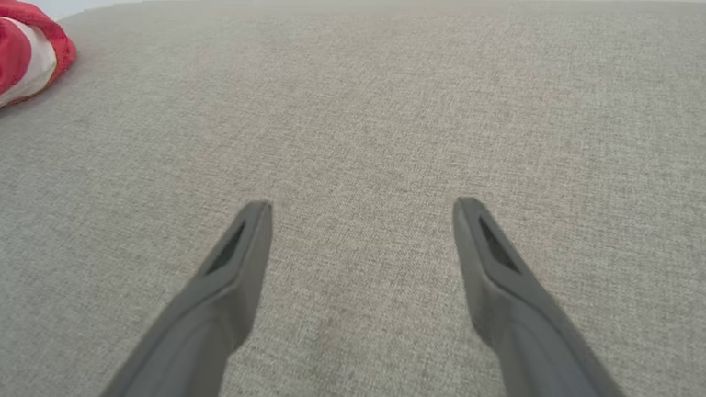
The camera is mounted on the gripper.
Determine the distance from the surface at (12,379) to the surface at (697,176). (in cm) Approximately 27.2 cm.
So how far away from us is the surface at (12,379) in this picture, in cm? Approximately 17.0 cm.
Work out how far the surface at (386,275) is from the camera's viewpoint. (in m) Approximately 0.163 m.
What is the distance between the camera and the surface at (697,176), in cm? Approximately 16.4 cm.
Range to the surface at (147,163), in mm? Approximately 239 mm.
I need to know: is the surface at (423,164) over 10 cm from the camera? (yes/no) Yes.
